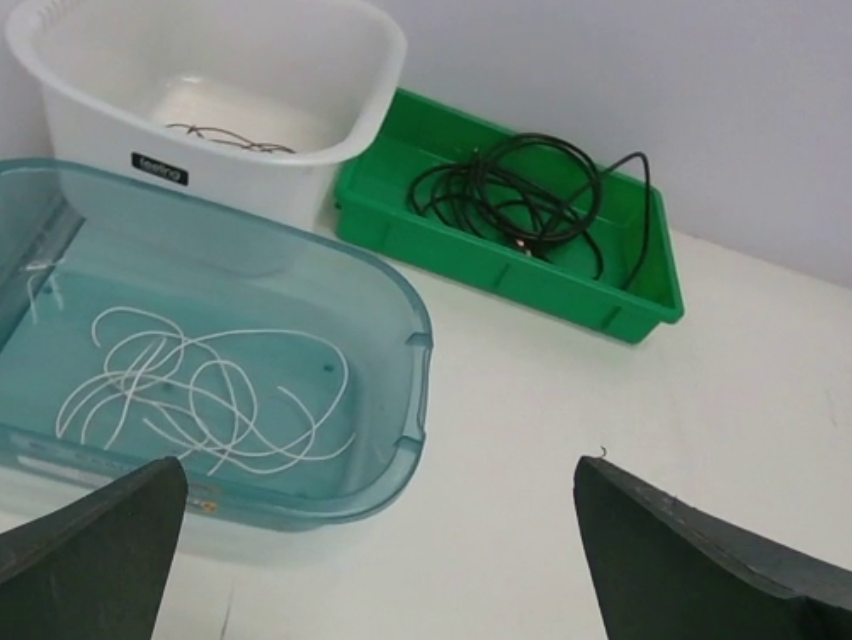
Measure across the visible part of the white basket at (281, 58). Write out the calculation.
True size ≈ 29.1 cm
Opposite edges: (9, 19), (380, 125)
Apparent size = sqrt((380 - 9)^2 + (125 - 19)^2) = 386 px
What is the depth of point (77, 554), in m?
0.099
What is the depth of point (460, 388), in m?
0.603
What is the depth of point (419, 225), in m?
0.640
